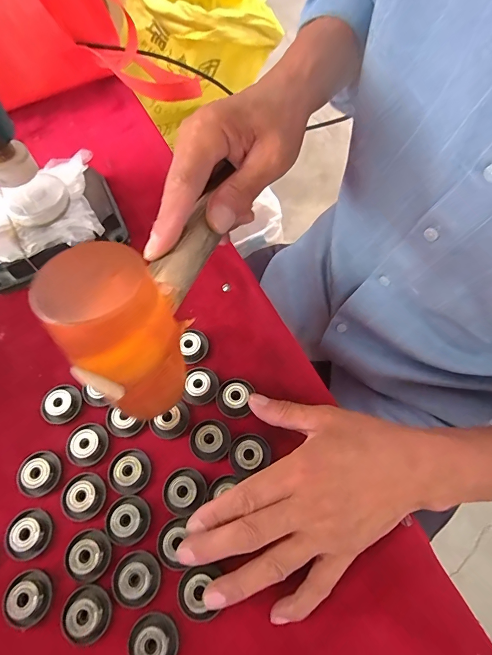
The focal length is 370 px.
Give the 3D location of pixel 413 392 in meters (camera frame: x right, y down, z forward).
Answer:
(0.182, 0.071, 0.396)

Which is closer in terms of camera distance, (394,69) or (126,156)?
(394,69)

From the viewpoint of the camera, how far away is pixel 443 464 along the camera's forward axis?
252mm

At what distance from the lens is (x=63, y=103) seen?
49.5 centimetres

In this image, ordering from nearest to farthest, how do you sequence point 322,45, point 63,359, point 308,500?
point 308,500 → point 322,45 → point 63,359

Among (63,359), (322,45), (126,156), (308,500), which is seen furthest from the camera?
(126,156)

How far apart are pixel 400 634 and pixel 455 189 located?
307mm

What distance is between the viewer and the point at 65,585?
264 millimetres

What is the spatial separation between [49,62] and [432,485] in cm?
58.2

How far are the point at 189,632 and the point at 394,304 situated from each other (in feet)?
1.040

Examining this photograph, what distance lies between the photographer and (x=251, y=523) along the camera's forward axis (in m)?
0.243

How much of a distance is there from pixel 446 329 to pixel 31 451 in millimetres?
375

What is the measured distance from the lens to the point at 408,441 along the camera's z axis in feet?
0.844

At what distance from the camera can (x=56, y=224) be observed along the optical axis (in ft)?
1.183

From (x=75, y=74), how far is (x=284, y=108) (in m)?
0.372

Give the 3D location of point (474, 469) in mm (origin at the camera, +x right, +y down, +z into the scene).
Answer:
(160, 100, 255)

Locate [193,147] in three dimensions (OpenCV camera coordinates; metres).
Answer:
(-0.031, -0.108, 0.221)

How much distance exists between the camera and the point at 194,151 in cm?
22.0

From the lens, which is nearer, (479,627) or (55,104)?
(479,627)

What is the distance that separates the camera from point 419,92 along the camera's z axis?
0.257 meters

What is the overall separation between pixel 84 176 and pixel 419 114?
32.2cm

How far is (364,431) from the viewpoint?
26.3 cm
